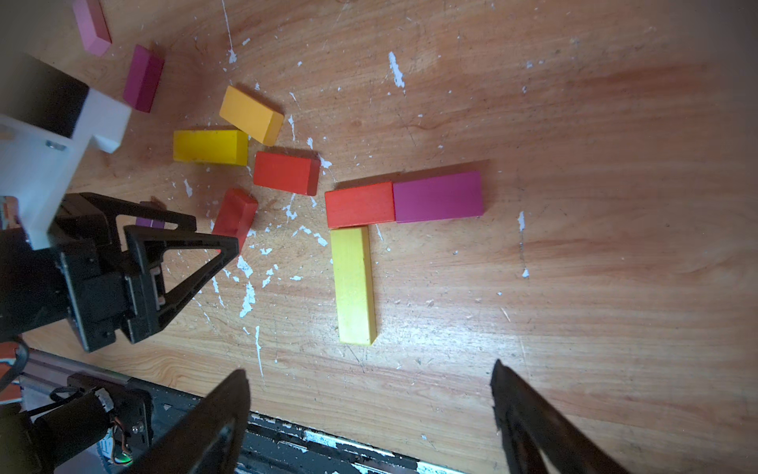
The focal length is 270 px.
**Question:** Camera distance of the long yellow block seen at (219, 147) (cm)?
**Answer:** 25.6 centimeters

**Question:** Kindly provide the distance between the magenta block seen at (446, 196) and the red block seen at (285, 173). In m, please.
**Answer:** 0.138 meters

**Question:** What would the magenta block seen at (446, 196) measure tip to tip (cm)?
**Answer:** 6.0 centimeters

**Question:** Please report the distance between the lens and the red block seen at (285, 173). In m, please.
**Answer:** 0.232 meters

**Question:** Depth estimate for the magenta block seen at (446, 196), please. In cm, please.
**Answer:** 18.4 centimeters

